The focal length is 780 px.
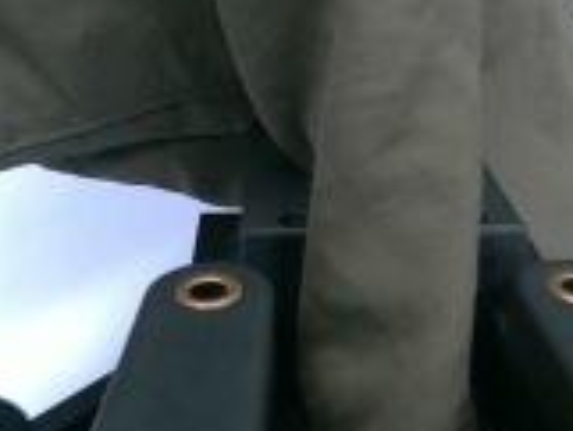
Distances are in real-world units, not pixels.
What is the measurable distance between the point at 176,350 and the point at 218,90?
0.071 meters

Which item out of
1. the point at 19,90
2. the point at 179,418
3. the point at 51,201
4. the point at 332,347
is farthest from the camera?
the point at 51,201

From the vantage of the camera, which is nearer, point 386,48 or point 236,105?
point 386,48

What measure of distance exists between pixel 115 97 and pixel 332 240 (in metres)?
0.063

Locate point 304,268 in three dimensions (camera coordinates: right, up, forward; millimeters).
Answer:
(2, -6, 85)

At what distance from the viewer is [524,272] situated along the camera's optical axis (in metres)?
0.080

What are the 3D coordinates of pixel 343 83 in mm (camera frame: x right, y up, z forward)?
(6, 14, 83)

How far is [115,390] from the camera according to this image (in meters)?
0.063

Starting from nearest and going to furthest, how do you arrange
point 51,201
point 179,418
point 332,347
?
point 179,418 < point 332,347 < point 51,201

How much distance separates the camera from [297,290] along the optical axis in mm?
90

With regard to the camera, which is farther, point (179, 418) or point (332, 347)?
point (332, 347)

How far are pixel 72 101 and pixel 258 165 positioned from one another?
0.041 m

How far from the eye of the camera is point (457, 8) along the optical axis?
8.4 cm

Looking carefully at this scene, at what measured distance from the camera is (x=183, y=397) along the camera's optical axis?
2.46 inches

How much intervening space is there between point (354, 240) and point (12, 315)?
0.158 metres

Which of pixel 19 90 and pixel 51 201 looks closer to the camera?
pixel 19 90

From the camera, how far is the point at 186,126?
13.6 cm

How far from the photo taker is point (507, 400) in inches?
3.18

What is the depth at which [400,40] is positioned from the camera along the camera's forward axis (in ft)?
0.271

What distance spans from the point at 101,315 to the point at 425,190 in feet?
0.510

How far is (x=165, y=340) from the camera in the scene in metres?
0.070

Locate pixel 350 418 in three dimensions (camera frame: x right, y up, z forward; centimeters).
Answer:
(0.7, -2.1, 8.0)
